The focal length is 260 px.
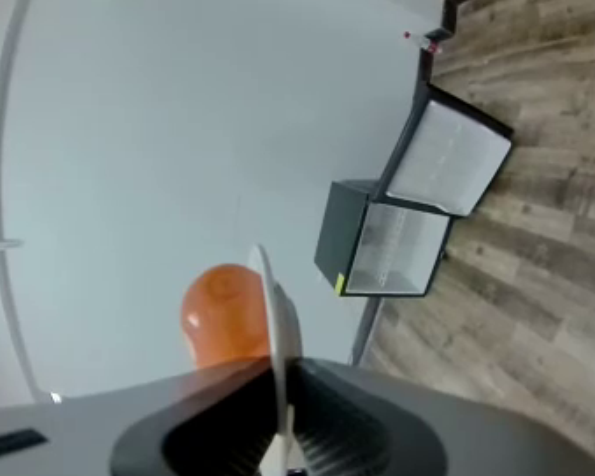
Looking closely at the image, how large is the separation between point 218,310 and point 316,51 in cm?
126.4

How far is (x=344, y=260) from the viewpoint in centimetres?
101.5

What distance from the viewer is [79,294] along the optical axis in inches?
42.97

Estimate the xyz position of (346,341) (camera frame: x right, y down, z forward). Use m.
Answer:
(0.304, 0.641, 1.579)

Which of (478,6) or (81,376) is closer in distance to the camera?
(478,6)

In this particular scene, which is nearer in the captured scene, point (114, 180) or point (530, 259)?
point (530, 259)

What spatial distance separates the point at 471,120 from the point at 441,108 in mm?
125

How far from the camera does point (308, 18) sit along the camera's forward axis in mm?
967

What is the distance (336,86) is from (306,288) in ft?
3.306

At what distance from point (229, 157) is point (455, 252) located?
1059 mm

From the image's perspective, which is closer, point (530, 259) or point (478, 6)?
point (530, 259)

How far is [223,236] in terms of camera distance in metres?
1.188

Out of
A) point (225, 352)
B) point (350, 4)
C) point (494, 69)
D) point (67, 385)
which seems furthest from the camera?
point (67, 385)

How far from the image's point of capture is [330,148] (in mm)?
1181

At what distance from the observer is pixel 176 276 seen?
1191 millimetres

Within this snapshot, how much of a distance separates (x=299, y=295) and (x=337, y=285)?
389 millimetres

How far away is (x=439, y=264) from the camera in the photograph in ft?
3.668

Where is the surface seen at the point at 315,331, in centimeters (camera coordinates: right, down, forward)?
(10.2, 53.6, 148.8)

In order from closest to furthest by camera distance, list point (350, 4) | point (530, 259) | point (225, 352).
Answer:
point (225, 352) < point (530, 259) < point (350, 4)

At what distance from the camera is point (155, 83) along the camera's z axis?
91.3 cm

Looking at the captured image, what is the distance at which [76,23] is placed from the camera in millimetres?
725

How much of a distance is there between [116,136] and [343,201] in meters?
1.003

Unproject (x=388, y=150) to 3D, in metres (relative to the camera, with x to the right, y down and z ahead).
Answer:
(0.463, -0.439, 1.256)
